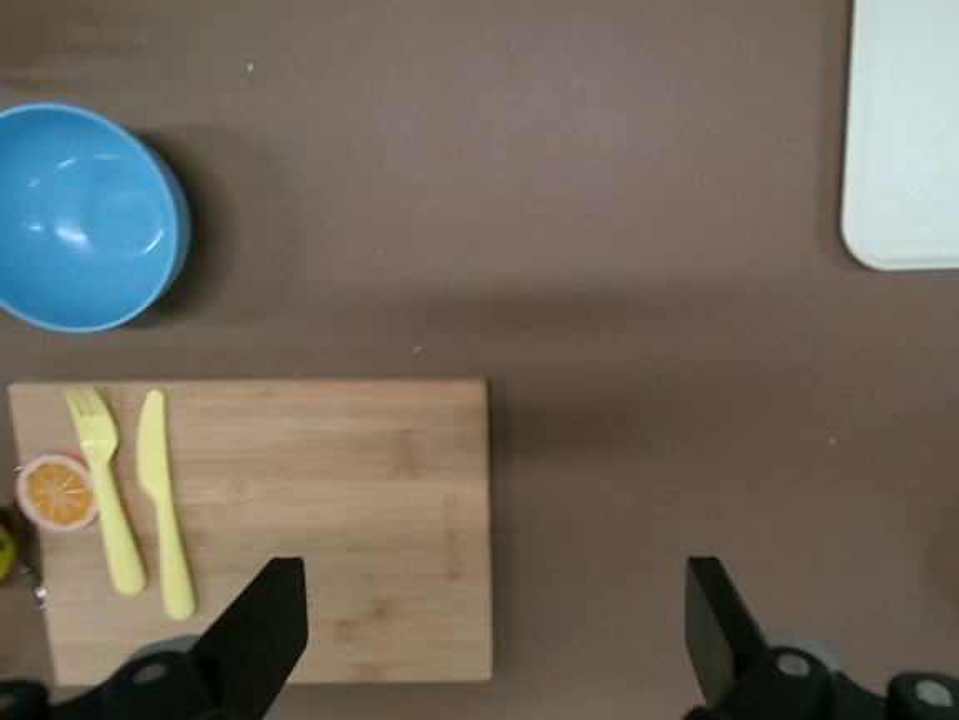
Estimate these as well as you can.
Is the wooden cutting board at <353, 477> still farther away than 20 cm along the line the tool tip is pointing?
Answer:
Yes.
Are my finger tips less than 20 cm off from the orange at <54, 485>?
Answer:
No.
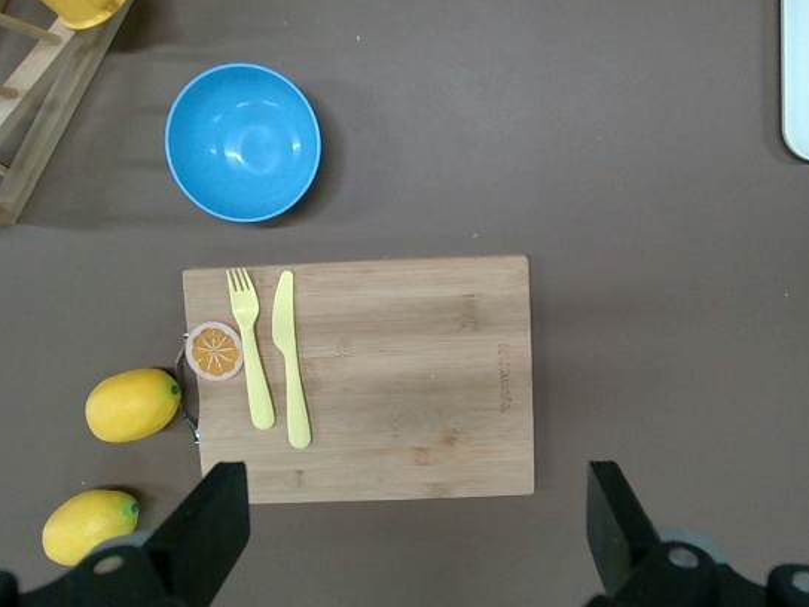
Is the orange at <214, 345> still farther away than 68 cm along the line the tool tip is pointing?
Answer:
No.
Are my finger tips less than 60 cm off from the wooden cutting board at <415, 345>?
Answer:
Yes.
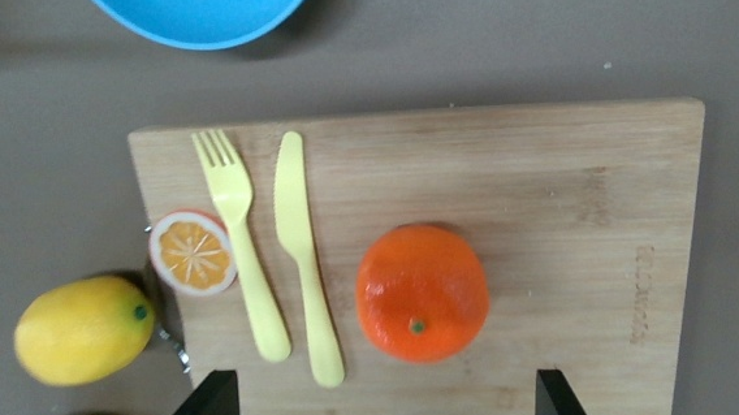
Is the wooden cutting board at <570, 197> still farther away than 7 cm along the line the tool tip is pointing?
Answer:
Yes.
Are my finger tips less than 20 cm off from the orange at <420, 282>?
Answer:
Yes.
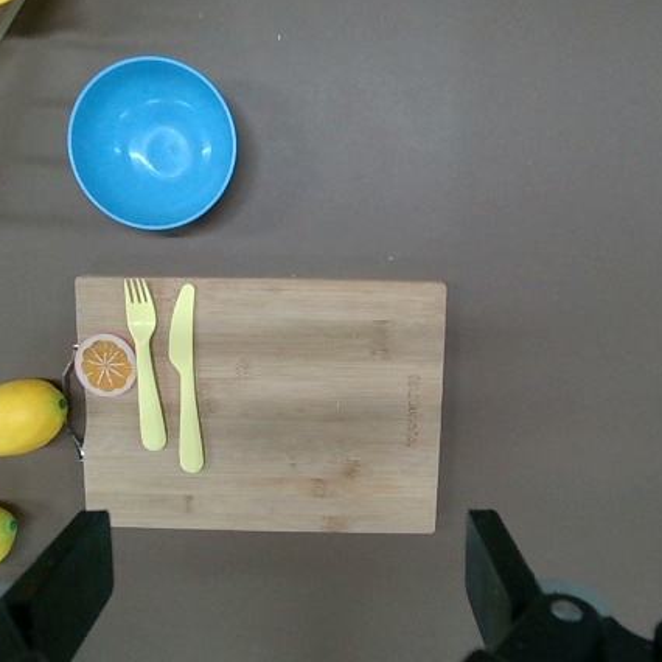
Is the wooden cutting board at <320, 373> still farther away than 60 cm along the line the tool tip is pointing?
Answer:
No.
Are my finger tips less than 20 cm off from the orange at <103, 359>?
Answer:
No.
